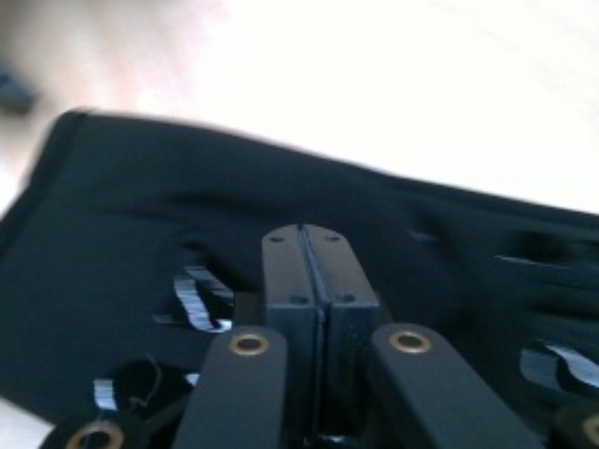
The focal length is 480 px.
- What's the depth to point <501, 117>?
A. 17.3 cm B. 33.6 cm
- A
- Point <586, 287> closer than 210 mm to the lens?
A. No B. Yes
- B
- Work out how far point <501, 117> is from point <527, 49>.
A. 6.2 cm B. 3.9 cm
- B
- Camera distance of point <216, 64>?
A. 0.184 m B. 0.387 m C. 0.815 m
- A
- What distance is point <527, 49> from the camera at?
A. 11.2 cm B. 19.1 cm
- B
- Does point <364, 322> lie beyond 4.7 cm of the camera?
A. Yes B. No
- A
